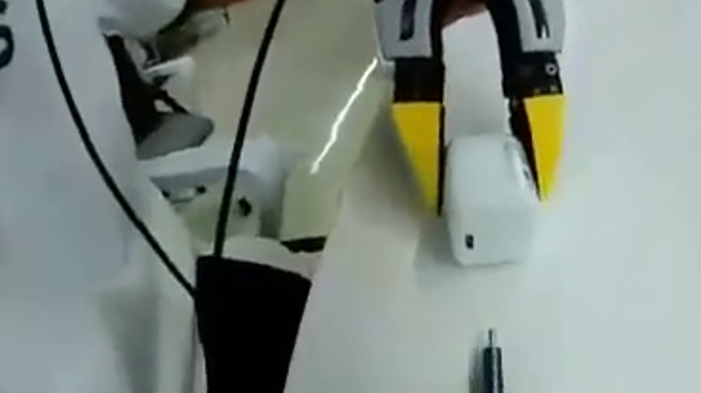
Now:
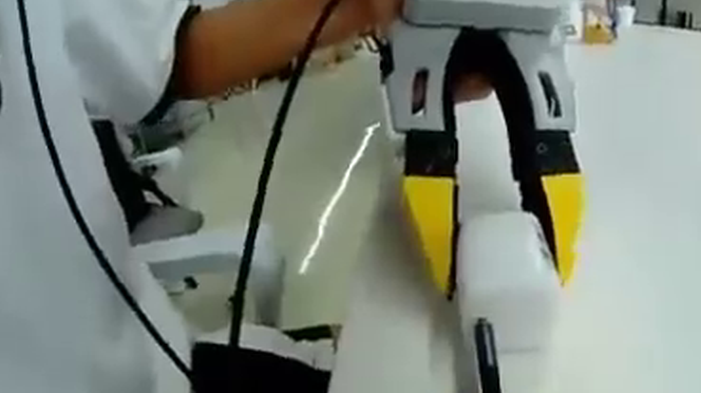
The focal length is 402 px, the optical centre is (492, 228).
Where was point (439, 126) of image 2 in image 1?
[427, 52]
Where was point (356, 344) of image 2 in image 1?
[342, 263]
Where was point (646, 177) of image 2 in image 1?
[651, 116]
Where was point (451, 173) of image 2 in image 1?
[438, 98]
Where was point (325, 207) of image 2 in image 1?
[339, 111]
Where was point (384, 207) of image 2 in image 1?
[378, 127]
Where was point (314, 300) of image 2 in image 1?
[322, 204]
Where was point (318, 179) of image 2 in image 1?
[333, 83]
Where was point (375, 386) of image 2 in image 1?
[355, 305]
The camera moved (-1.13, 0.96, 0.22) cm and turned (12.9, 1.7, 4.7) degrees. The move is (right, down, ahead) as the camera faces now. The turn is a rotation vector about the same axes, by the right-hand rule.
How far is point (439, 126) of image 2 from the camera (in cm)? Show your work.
In image 1: (427, 52)
Lens distortion: too large to triangulate
Depth ≈ 16.5 cm
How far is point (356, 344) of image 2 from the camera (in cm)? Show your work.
In image 1: (342, 263)
Lens distortion: too large to triangulate
Depth ≈ 15.7 cm
